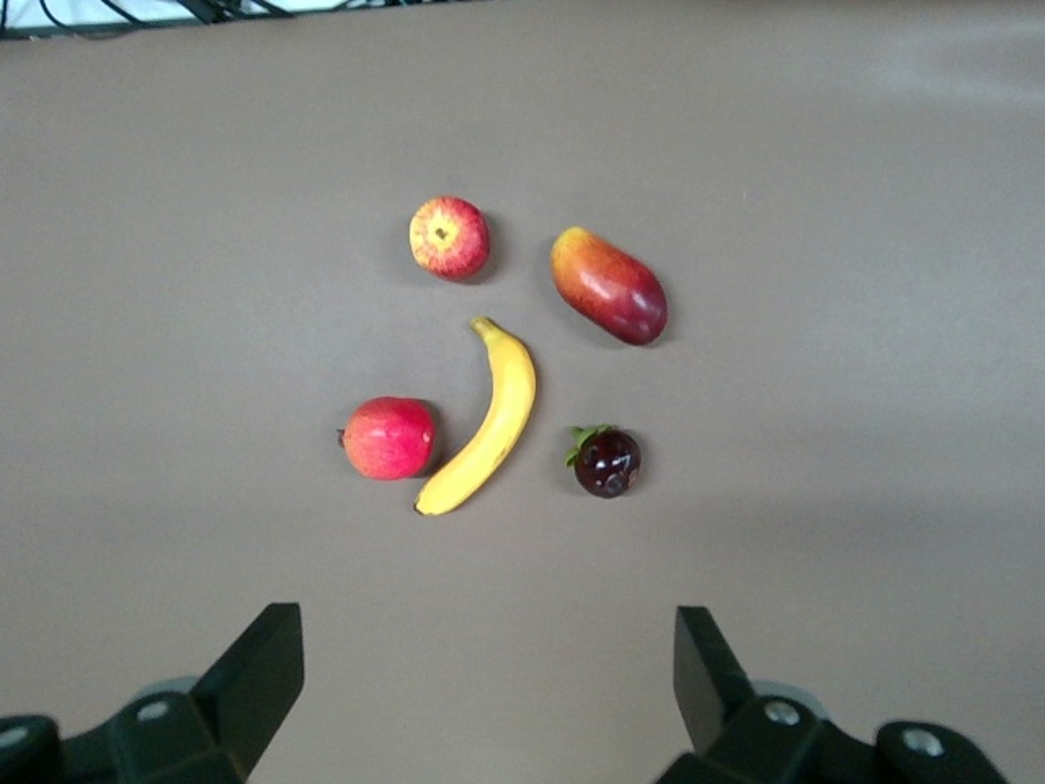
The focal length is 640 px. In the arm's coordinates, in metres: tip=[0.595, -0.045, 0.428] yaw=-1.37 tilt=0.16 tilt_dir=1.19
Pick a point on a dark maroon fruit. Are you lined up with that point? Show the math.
Dark maroon fruit: at (604, 463)
Where the gripper would land: (575, 468)
Error right in the image ≈ 0.026 m
Error up in the image ≈ 0.006 m
Image right, in the arm's axes = (cos(yaw), sin(yaw)) = (cos(-1.37), sin(-1.37)) = (0.199, -0.980)
Image up, in the arm's axes = (-sin(yaw), cos(yaw)) = (0.980, 0.199)
Move = error right × image right + error up × image up = 0.026 × (0.199, -0.980) + 0.006 × (0.980, 0.199) = (0.011, -0.024) m
Goal = tip + move = (0.595, -0.045) + (0.011, -0.024) = (0.606, -0.069) m
Length of the move = √(0.011² + (-0.024)²) = 0.026 m
Lined up (within 0.02 m)? 0.026 ≥ 0.02, so no
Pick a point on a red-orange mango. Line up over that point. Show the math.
Red-orange mango: at (608, 283)
Where the gripper would land: (575, 468)
Error right in the image ≈ 0.031 m
Error up in the image ≈ 0.156 m
Image right, in the arm's axes = (cos(yaw), sin(yaw)) = (cos(-1.37), sin(-1.37)) = (0.199, -0.980)
Image up, in the arm's axes = (-sin(yaw), cos(yaw)) = (0.980, 0.199)
Move = error right × image right + error up × image up = 0.031 × (0.199, -0.980) + 0.156 × (0.980, 0.199) = (0.159, 0.001) m
Goal = tip + move = (0.595, -0.045) + (0.159, 0.001) = (0.754, -0.044) m
Length of the move = √(0.159² + 0.001²) = 0.159 m
Lined up already (within 0.02 m)? 0.159 ≥ 0.02, so no
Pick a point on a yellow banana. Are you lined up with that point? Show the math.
Yellow banana: at (490, 423)
Where the gripper would land: (575, 468)
Error right in the image ≈ -0.076 m
Error up in the image ≈ 0.040 m
Image right, in the arm's axes = (cos(yaw), sin(yaw)) = (cos(-1.37), sin(-1.37)) = (0.199, -0.980)
Image up, in the arm's axes = (-sin(yaw), cos(yaw)) = (0.980, 0.199)
Move = error right × image right + error up × image up = -0.076 × (0.199, -0.980) + 0.040 × (0.980, 0.199) = (0.024, 0.082) m
Goal = tip + move = (0.595, -0.045) + (0.024, 0.082) = (0.619, 0.037) m
Length of the move = √(0.024² + 0.082²) = 0.085 m
Lined up (within 0.02 m)? 0.085 ≥ 0.02, so no
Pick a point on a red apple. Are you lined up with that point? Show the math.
Red apple: at (449, 237)
Where the gripper would land: (575, 468)
Error right in the image ≈ -0.101 m
Error up in the image ≈ 0.199 m
Image right, in the arm's axes = (cos(yaw), sin(yaw)) = (cos(-1.37), sin(-1.37)) = (0.199, -0.980)
Image up, in the arm's axes = (-sin(yaw), cos(yaw)) = (0.980, 0.199)
Move = error right × image right + error up × image up = -0.101 × (0.199, -0.980) + 0.199 × (0.980, 0.199) = (0.175, 0.139) m
Goal = tip + move = (0.595, -0.045) + (0.175, 0.139) = (0.770, 0.094) m
Length of the move = √(0.175² + 0.139²) = 0.223 m
Lined up (within 0.02 m)? 0.223 ≥ 0.02, so no
